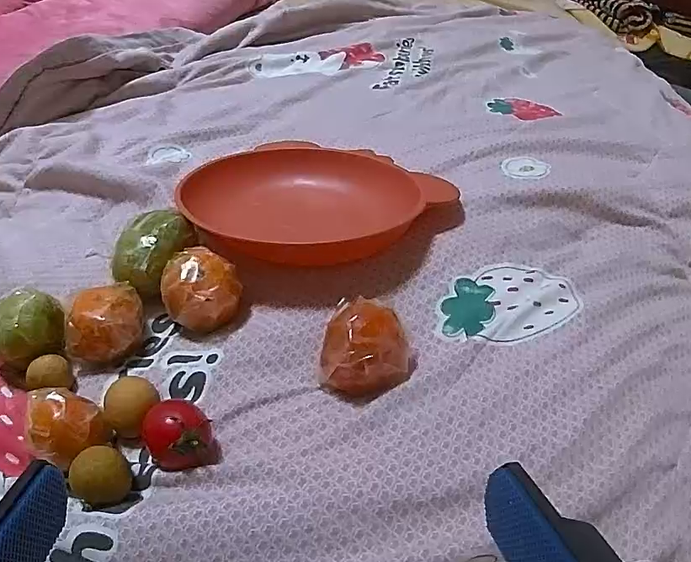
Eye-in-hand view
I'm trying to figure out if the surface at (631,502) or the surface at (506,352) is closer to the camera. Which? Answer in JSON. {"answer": "surface at (631,502)"}
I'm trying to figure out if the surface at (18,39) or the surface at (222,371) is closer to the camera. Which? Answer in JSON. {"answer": "surface at (222,371)"}
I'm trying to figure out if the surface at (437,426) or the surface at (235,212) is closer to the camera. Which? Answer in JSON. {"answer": "surface at (437,426)"}
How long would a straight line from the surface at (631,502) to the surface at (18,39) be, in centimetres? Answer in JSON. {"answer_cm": 72.9}
